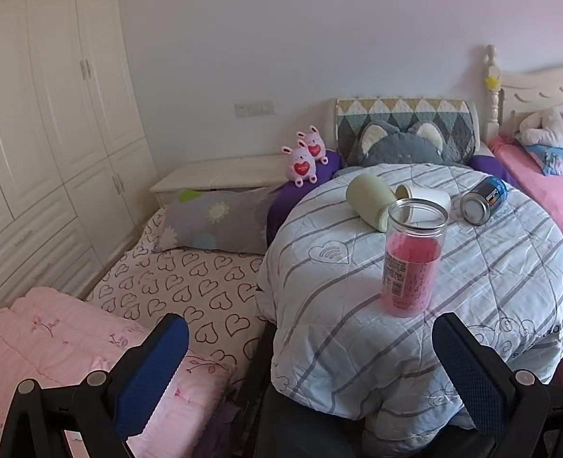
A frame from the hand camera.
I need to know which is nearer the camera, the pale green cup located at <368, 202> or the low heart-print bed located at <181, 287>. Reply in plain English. The pale green cup, I think.
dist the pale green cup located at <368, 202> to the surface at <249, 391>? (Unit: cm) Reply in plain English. Somewhere around 67.8 cm.
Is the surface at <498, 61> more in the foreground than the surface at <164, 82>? Yep
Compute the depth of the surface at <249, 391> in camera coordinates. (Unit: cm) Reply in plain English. I'd estimate 80.3 cm.
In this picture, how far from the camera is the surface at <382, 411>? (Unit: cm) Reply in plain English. Maybe 39.6 cm.
